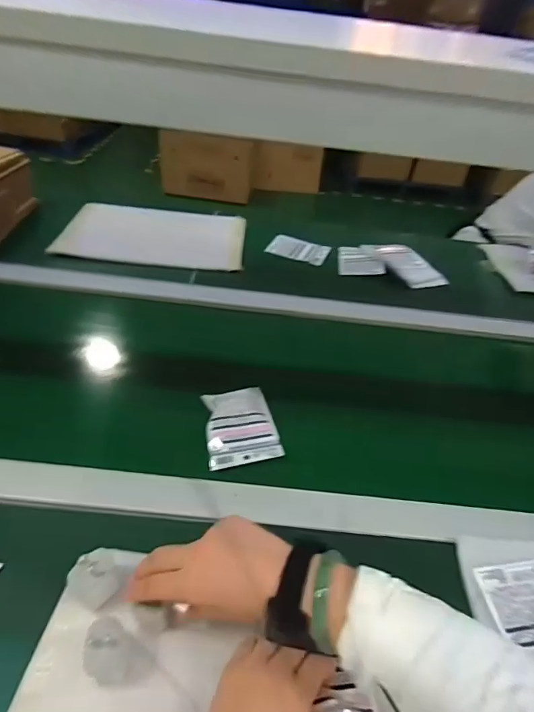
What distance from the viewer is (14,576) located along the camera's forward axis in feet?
1.48

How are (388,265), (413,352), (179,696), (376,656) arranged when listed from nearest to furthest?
(376,656), (179,696), (388,265), (413,352)

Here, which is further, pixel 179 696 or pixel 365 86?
pixel 365 86

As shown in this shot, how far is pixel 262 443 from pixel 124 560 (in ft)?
0.76

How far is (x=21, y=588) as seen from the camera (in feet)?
1.49

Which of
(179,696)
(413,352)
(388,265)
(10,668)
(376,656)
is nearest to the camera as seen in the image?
(376,656)

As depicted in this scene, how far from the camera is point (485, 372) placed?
3.638 feet

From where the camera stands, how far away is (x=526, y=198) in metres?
1.14

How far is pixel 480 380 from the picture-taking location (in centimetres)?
112.0

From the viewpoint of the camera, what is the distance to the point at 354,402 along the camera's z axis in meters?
1.29

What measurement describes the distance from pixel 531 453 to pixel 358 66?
3.689 ft

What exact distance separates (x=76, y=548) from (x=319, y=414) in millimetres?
918

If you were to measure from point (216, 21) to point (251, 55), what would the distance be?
0.12m

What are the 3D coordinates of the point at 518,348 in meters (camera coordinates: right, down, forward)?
(0.607, -0.017, 1.044)

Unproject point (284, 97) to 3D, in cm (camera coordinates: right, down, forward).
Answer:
(5.3, -80.0, 134.1)

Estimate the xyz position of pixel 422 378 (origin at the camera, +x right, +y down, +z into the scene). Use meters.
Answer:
(0.435, 0.063, 1.207)

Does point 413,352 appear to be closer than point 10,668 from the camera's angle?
No

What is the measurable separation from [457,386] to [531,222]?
1.533ft

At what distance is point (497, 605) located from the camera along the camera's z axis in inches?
17.96

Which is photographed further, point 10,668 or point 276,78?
point 276,78

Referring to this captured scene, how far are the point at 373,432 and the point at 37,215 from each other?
1.08 metres

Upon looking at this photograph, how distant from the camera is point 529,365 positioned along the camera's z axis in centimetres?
103.0

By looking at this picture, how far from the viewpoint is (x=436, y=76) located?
1.14 metres
